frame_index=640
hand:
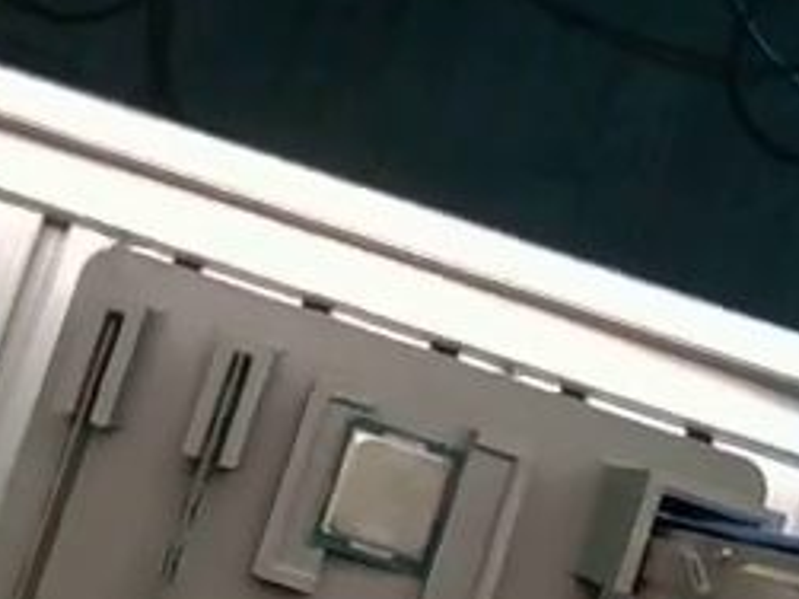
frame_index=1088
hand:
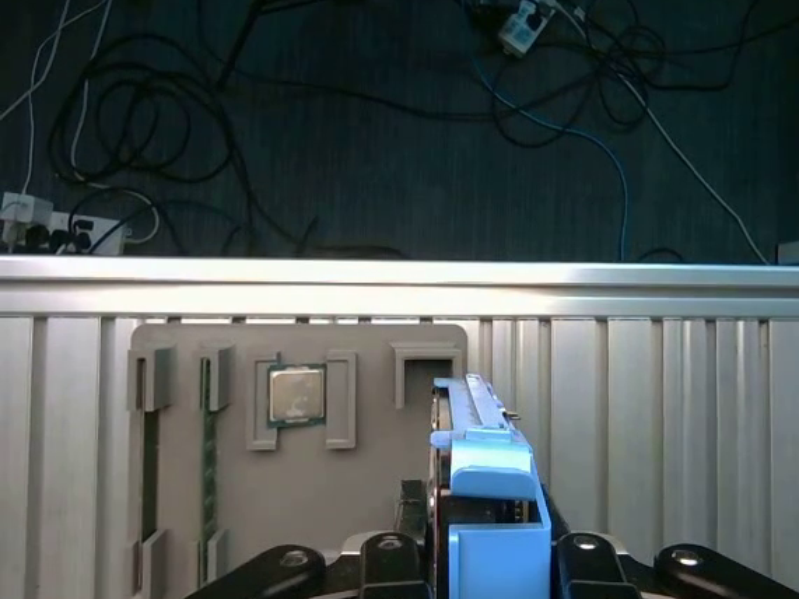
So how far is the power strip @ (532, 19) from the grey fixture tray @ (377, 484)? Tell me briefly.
Looks like 116.3 centimeters.
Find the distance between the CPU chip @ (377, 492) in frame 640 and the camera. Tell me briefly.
35.0 centimeters.
